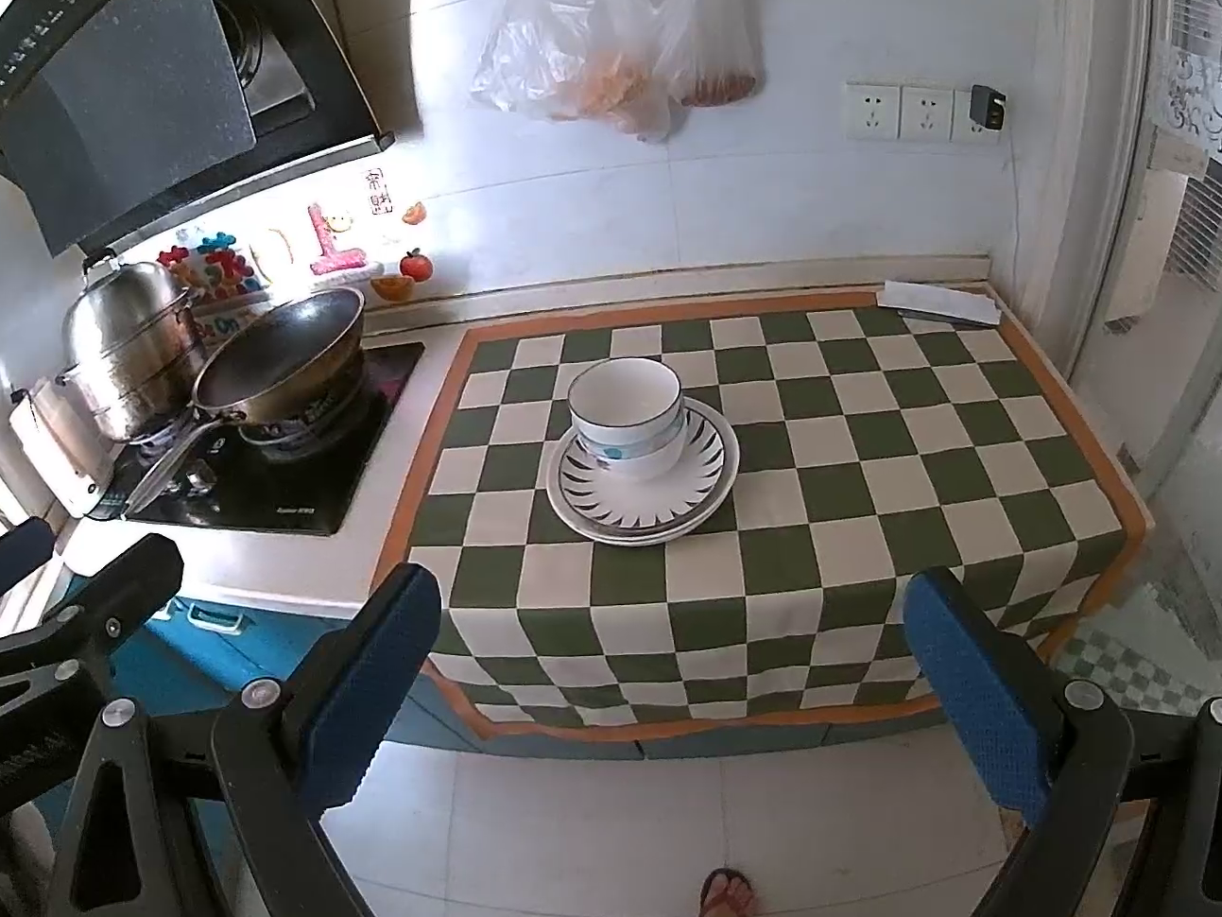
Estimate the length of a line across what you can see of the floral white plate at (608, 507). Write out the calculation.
Actual size ≈ 19.5 cm
Edges: (551, 503), (738, 453)
Size in pixels = √((738 - 551)² + (503 - 453)²) = 194 px
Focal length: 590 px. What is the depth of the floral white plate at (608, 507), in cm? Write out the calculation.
Distance = focal length × actual size / size in pixels = 590 × 19.5 / 194 = 59.3 cm
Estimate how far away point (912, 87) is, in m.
0.70
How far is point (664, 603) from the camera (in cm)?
51.7
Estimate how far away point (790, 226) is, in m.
0.86
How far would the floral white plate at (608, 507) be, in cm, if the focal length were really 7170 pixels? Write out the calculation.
Distance = focal length × actual size / size in pixels = 7170 × 19.5 / 194 = 720.7 cm
